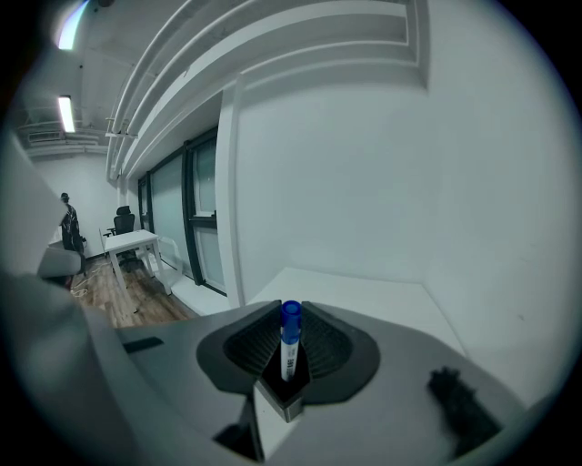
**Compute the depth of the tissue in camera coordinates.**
The camera can't see the tissue from here.

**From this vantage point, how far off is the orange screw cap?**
This image doesn't seem to have an orange screw cap in it.

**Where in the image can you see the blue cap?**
(289,317)

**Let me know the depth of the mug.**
There isn't a mug in this view.

